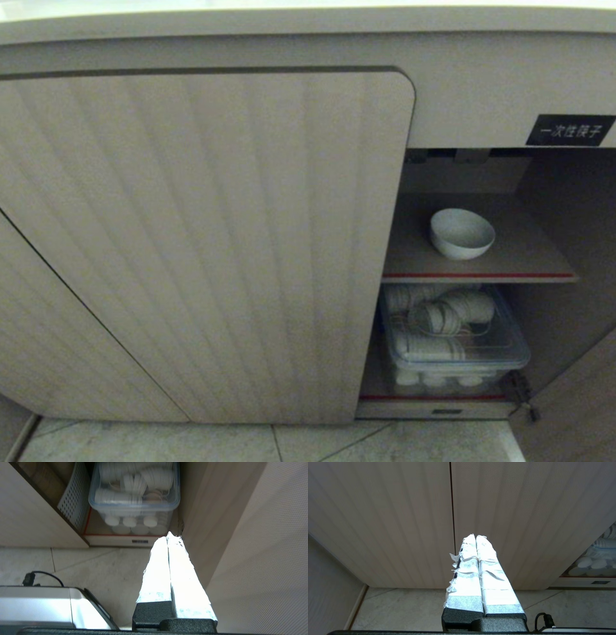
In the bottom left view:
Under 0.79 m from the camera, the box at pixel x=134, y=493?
Yep.

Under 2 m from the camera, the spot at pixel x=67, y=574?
Yep.

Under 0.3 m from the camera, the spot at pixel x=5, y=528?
Nope.

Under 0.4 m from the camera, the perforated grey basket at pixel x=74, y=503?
Nope.

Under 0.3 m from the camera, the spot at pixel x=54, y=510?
Nope.

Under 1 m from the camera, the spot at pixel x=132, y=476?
Yep.

